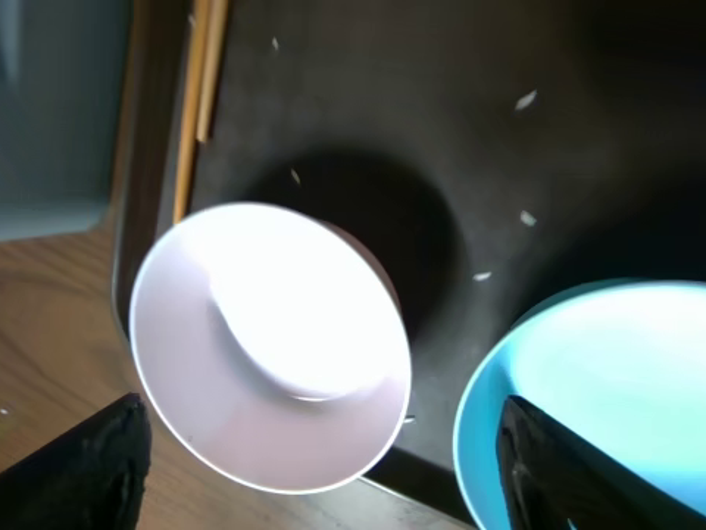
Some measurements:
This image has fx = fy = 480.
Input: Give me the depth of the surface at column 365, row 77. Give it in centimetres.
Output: ~19.5 centimetres
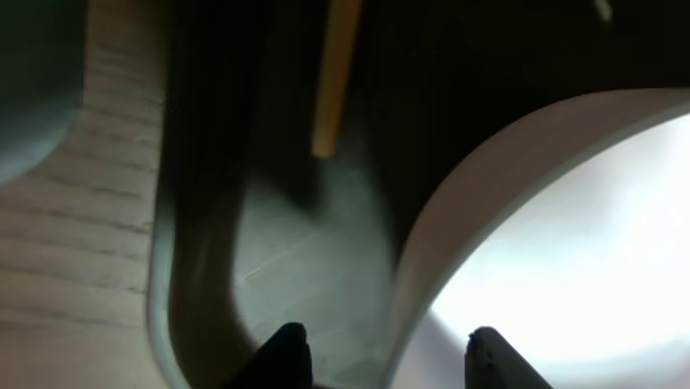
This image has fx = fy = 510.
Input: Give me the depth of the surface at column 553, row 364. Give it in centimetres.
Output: ~14.3 centimetres
